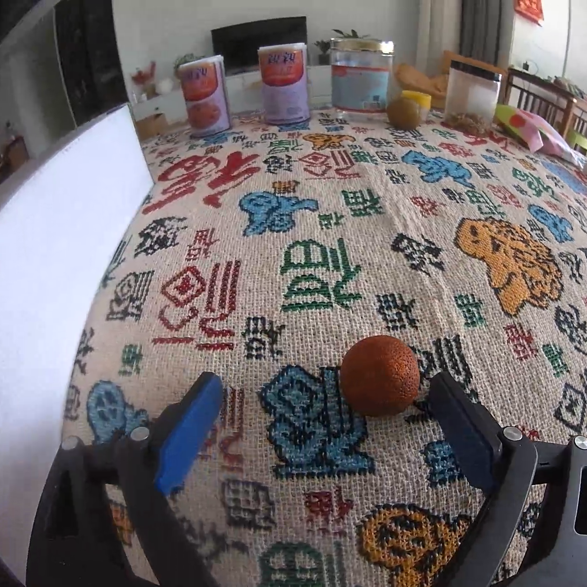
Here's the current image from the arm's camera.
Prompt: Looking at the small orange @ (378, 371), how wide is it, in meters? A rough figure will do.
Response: Around 0.03 m.

